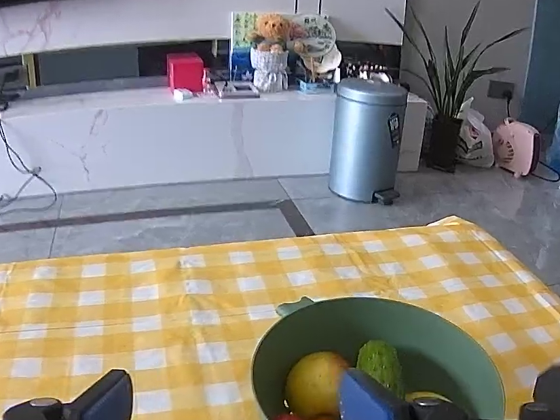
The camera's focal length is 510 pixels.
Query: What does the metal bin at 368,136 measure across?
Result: 25.1cm
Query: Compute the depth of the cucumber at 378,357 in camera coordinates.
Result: 38.6cm
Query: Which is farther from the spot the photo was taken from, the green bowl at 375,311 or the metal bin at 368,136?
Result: the metal bin
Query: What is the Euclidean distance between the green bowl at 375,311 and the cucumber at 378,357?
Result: 6.6cm
